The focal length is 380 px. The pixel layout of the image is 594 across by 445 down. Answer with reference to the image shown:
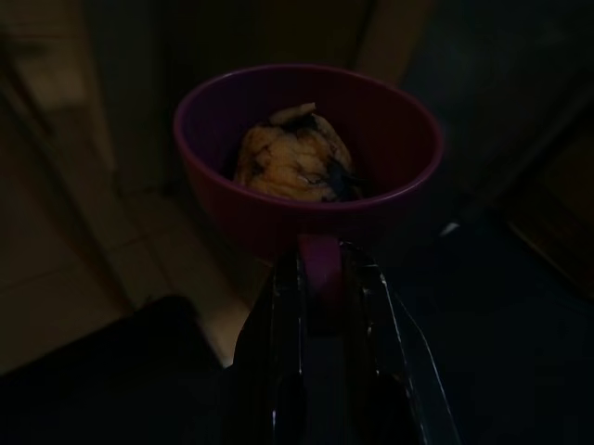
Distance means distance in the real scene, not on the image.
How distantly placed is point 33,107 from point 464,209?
3.545 ft

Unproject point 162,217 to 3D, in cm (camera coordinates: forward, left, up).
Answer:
(90.0, 32.7, 1.0)

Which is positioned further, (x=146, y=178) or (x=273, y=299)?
(x=146, y=178)

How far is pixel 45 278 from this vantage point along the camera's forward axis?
2.560 ft

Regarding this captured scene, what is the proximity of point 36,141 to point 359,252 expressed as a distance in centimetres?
48.7

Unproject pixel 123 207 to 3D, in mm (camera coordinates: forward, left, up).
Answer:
(895, 419, 35)

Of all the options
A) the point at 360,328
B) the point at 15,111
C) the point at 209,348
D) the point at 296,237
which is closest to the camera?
the point at 360,328

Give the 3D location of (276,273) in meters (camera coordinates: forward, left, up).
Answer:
(0.091, 0.006, -0.012)

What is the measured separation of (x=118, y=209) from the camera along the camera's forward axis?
890mm

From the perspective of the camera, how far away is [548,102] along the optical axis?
851mm

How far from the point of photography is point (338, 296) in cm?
9.1

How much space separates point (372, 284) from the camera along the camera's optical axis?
0.262 feet

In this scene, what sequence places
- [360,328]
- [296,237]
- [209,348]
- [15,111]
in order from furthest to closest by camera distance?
[209,348] → [15,111] → [296,237] → [360,328]

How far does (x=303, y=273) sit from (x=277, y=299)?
14 mm

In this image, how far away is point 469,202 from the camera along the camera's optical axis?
34.62 inches

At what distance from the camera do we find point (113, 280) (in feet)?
2.256

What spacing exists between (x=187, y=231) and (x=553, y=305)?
927 millimetres

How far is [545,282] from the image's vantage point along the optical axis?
0.997 metres

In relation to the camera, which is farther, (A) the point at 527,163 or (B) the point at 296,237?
(A) the point at 527,163

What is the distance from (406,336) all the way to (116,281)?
0.732 meters

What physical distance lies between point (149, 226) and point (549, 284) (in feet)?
3.377

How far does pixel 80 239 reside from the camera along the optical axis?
555mm

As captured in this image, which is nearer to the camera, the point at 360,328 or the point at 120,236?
the point at 360,328
